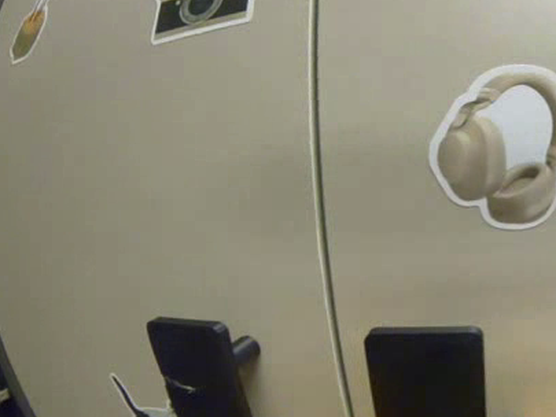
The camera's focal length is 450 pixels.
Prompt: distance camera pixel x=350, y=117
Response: 13.5 centimeters

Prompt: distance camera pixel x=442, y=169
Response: 12.3 centimeters

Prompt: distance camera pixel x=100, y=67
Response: 18.5 centimeters

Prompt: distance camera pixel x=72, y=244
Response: 20.1 centimeters

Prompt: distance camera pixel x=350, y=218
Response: 13.8 centimeters

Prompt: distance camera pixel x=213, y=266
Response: 16.4 centimeters

